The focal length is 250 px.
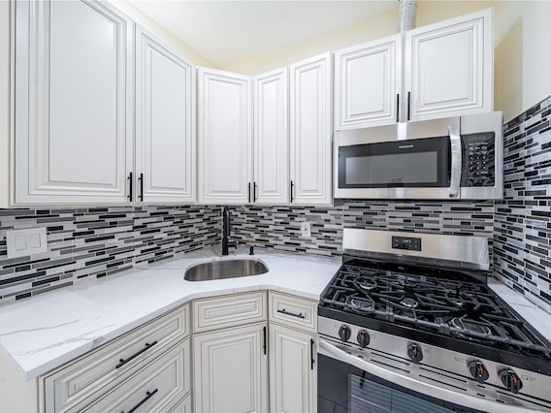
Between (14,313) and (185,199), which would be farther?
(185,199)

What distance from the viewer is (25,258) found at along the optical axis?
1125mm

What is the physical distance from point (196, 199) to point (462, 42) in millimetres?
1680

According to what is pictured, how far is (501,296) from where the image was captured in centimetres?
112

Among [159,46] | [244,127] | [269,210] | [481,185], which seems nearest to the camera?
[481,185]

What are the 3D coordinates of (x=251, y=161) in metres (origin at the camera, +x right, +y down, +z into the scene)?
(-0.17, -0.32, 1.76)

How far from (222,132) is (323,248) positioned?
1.12 m

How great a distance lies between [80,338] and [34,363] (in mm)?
120

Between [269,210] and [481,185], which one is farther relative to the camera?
[269,210]

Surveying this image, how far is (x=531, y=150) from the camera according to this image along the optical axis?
1062mm

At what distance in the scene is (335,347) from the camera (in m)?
1.05

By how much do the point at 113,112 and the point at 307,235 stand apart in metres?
1.43

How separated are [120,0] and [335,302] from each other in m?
2.10

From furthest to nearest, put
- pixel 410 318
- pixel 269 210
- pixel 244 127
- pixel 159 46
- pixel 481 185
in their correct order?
pixel 269 210
pixel 244 127
pixel 159 46
pixel 481 185
pixel 410 318

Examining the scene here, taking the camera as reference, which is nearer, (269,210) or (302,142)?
(302,142)

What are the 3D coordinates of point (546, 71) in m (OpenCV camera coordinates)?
(1.06, -0.53, 0.94)

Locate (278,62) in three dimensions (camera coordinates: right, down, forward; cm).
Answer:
(3, -121, 206)

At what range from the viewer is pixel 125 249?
1.54 meters

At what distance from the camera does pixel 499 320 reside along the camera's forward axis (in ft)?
2.94

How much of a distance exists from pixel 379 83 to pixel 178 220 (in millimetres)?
1653

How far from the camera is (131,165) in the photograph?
4.05ft

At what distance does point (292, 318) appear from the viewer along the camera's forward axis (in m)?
1.28

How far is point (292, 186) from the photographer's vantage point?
5.34 ft
